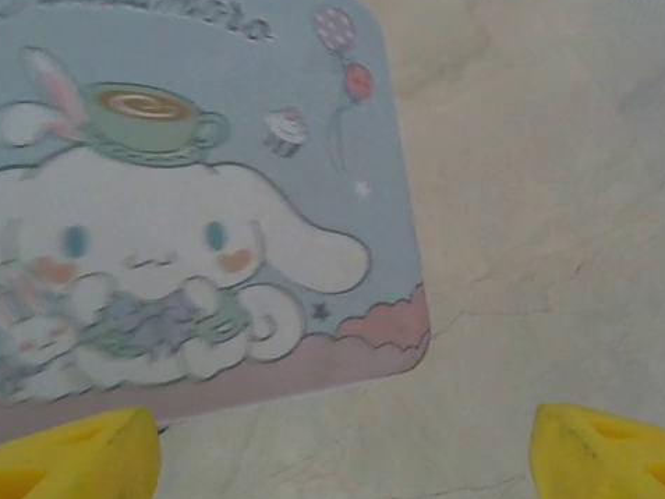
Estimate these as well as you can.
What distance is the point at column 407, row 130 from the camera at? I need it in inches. 11 in
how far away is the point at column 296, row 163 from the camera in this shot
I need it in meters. 0.16 m
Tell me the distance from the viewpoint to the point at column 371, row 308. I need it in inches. 7 in
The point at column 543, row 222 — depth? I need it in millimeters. 317 mm
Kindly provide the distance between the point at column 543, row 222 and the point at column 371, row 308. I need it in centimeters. 19 cm
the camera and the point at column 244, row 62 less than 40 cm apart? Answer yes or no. yes
